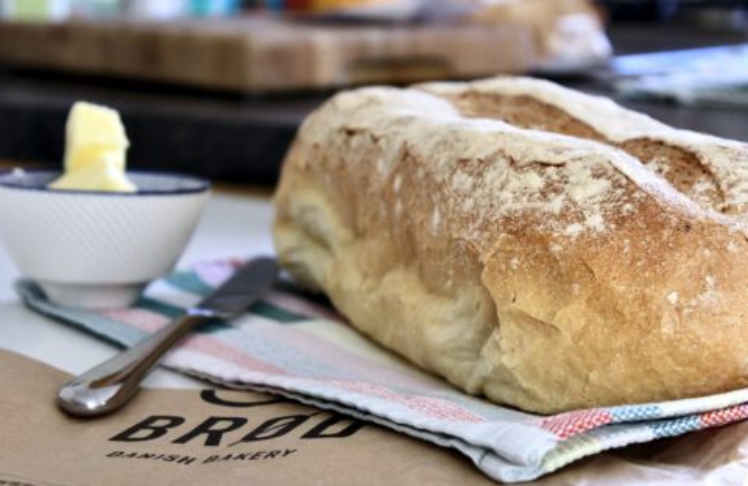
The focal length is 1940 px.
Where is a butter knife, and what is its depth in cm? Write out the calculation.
Pixel: (155, 346)
Opposite edges: (64, 410), (276, 264)
Size in the image = sqrt((276 - 64)^2 + (410 - 264)^2) = 257 px
Real size ≈ 12.3 cm
Depth = focal length * real size / size in the image = 1940 * 12.3 / 257 = 92.8 cm
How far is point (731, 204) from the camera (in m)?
0.876
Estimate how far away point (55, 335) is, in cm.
101.9
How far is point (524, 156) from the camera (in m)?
0.907
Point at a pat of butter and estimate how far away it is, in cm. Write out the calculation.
Pixel: (94, 150)
Opposite edges: (91, 103), (97, 189)
Size in the image = sqrt((97 - 91)^2 + (189 - 103)^2) = 86 px
Real size ≈ 4.6 cm
Depth = focal length * real size / size in the image = 1940 * 4.6 / 86 = 103.8 cm
